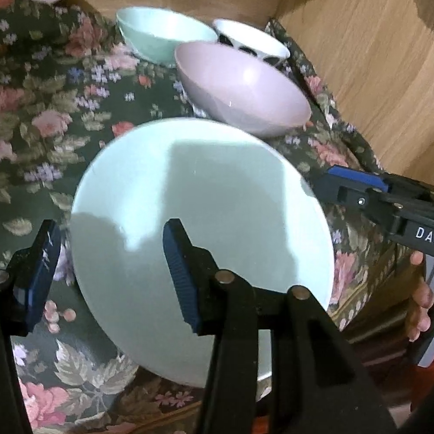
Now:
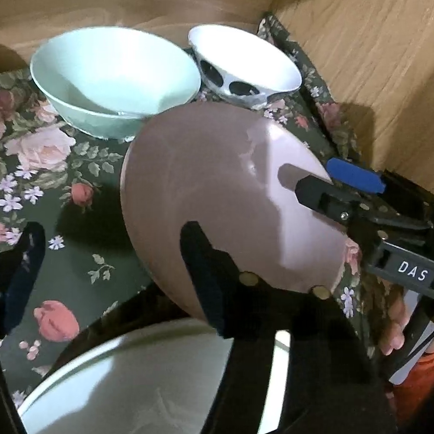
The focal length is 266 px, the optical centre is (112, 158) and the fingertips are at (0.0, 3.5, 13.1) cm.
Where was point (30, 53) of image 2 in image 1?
[108, 16]
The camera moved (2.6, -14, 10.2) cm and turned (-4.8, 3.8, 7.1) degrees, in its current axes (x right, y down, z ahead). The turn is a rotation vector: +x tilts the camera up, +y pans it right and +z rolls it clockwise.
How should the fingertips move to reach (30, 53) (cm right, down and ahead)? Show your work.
Match in image 1: (108, 16)
Lens distortion: too large to triangulate
Estimated depth ≈ 25.3 cm
Right of the camera ≈ -8.5 cm
Down from the camera ≈ -11.0 cm
Offset = (right, down, depth) - fingertips = (-8.5, -11.0, 25.3) - (0.0, 3.5, 13.1) = (-8.5, -14.5, 12.2) cm
Between the fingers? no
